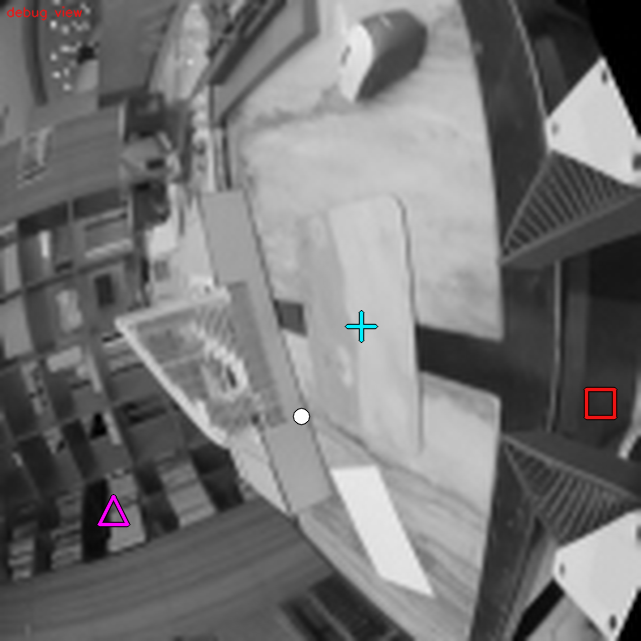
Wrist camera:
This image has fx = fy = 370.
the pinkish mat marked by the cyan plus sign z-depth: 396 mm
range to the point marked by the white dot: 585 mm
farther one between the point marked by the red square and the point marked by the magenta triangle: the point marked by the magenta triangle
